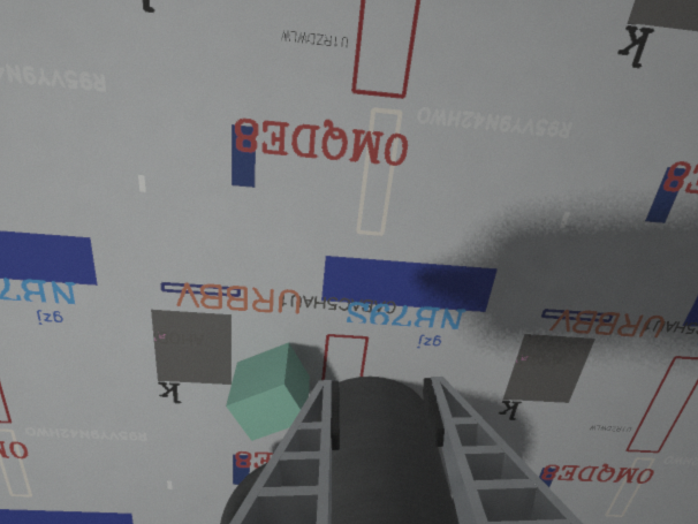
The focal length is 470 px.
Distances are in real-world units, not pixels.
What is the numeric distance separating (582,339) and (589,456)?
0.290 ft

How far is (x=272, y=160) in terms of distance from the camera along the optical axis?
194mm

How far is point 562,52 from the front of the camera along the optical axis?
0.181 m

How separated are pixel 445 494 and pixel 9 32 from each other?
24.4 centimetres

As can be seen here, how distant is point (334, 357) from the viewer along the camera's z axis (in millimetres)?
239

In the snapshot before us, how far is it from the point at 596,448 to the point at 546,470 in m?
0.031

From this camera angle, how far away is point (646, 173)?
0.204m

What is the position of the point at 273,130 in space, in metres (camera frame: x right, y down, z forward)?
(-0.030, -0.052, 0.188)

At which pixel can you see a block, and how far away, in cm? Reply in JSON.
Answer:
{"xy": [268, 392], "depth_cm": 20.8}

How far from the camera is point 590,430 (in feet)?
0.888

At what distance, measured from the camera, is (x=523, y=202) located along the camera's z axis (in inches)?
8.15

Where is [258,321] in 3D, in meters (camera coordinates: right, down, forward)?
(-0.044, 0.029, 0.228)

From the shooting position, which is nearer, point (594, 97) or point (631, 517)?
point (594, 97)

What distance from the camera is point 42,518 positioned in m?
0.283

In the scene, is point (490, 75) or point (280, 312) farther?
point (280, 312)

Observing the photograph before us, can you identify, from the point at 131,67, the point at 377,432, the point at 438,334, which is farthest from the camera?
the point at 438,334

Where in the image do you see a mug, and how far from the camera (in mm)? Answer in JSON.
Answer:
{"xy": [380, 470], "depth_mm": 193}

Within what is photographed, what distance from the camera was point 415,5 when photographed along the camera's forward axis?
0.562 ft

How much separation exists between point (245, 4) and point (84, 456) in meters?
0.247
